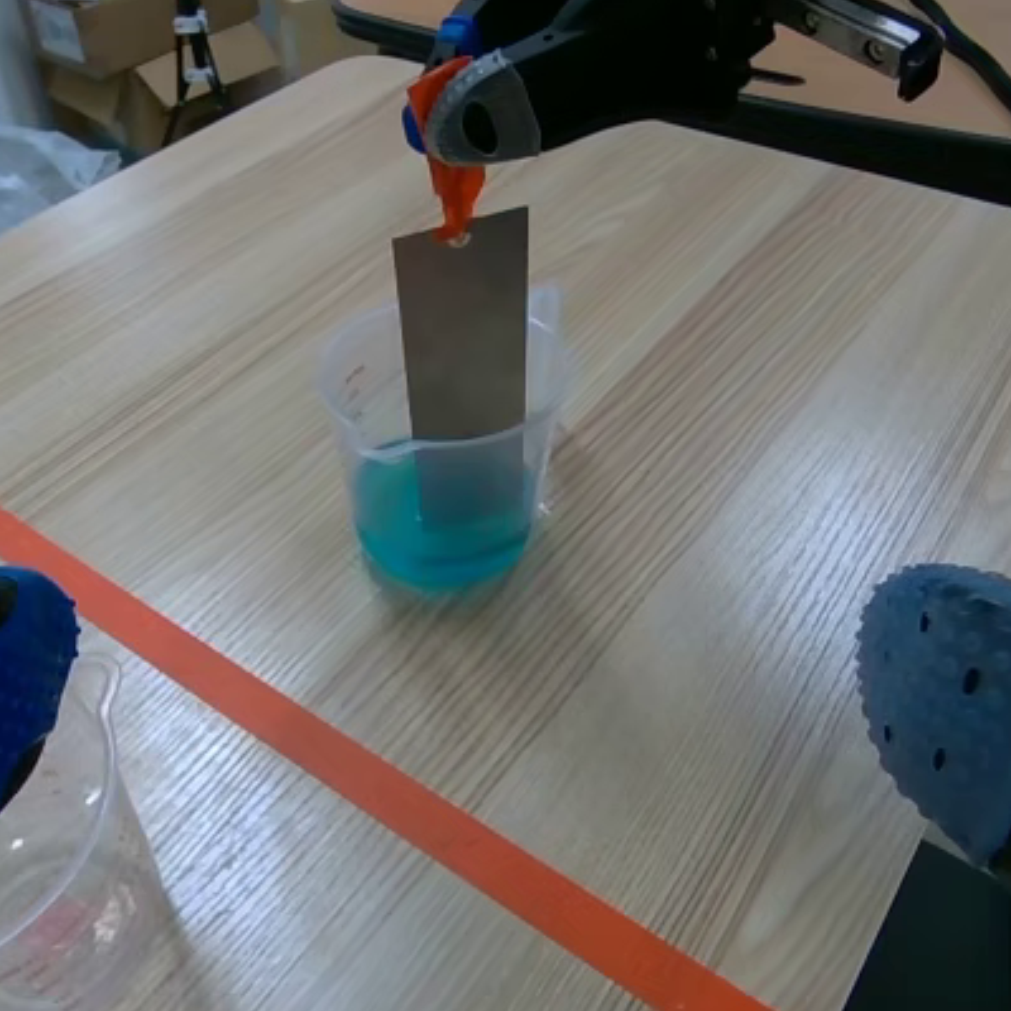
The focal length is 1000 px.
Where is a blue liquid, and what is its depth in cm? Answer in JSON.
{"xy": [423, 552], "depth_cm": 38.2}
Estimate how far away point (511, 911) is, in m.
0.306
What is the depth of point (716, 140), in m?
0.656
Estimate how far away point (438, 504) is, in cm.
36.6
